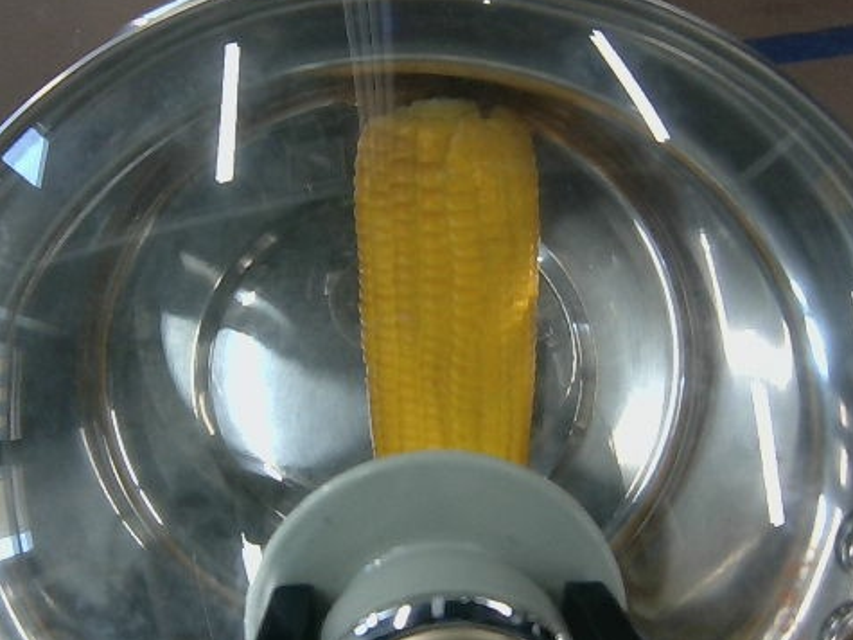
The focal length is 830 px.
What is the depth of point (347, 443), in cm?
29.8
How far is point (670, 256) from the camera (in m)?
0.251
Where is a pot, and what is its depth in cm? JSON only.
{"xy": [114, 378], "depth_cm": 24.7}
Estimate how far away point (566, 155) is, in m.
0.232
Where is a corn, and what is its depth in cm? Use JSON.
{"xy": [446, 171], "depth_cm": 20.9}
